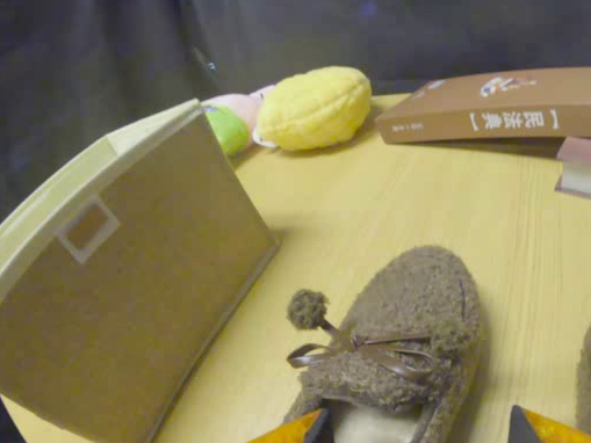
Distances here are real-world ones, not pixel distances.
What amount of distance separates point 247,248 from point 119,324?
150 mm

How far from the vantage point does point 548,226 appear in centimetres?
26.5

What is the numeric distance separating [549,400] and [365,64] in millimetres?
842

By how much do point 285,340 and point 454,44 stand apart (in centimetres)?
71.9

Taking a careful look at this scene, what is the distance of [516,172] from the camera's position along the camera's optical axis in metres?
0.335

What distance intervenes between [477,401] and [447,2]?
783mm

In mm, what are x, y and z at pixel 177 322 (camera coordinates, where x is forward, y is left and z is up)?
(295, 102, -89)

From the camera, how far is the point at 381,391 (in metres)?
0.144

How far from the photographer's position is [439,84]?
526 millimetres

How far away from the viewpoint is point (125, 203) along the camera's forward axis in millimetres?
256

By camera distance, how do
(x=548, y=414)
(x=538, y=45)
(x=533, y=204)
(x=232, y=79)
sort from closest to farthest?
(x=548, y=414) < (x=533, y=204) < (x=538, y=45) < (x=232, y=79)

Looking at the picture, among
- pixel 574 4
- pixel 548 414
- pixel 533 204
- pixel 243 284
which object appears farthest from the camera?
pixel 574 4

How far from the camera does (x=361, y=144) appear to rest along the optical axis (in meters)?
0.509

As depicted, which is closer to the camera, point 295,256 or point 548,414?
point 548,414

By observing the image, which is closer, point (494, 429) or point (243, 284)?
point (494, 429)

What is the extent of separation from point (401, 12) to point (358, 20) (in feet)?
0.334

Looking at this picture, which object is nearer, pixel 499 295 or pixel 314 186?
pixel 499 295

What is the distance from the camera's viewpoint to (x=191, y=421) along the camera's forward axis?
0.857ft

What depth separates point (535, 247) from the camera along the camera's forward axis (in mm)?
255

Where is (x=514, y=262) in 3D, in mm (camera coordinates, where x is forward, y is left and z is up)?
(254, -166, -34)

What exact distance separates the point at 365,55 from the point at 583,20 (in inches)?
18.69

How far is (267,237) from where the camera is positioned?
0.381 m

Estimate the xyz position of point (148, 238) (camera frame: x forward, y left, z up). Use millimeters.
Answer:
(272, 112, -10)
